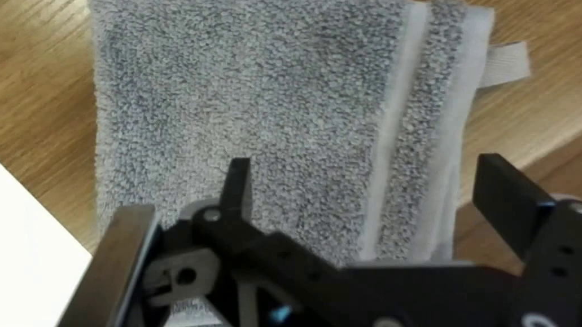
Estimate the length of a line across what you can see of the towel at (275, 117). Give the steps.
True span ≈ 18.5 cm
Opposite edges: (96, 96), (461, 140)
Span in pixels = √((461 − 96)² + (140 − 96)²) = 368 px
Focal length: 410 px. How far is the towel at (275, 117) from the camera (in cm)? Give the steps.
Distance = focal length × true span / span in pixels = 410 × 18.5 / 368 = 20.6 cm
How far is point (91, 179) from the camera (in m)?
0.23
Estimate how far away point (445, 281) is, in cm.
9.0
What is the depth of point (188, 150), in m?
0.21
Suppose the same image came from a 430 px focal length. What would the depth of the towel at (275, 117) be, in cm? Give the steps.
Distance = focal length × true span / span in pixels = 430 × 18.5 / 368 = 21.6 cm
